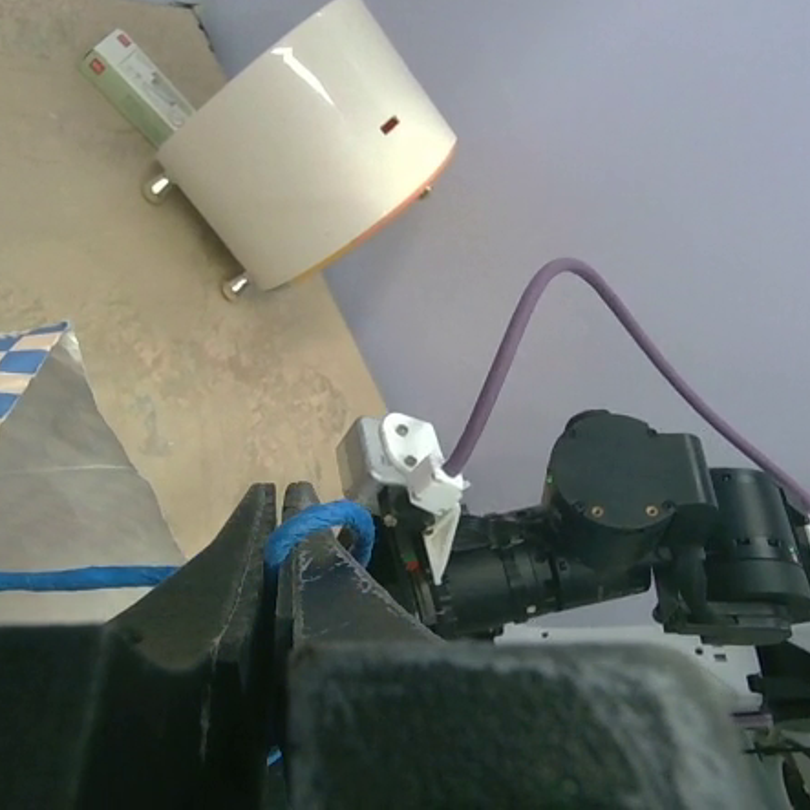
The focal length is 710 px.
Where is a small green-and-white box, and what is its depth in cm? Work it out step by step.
Position in the image: (139, 83)
Edge pixels: (116, 106), (158, 68)
Apparent span = √((158 − 116)² + (106 − 68)²) = 57 px
Physical span ≈ 5.9 cm
Distance = focal length × physical span / apparent span = 710 × 5.9 / 57 = 73.5 cm
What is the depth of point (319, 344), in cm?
83.4
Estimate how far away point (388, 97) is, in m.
0.604
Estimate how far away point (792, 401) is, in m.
0.704
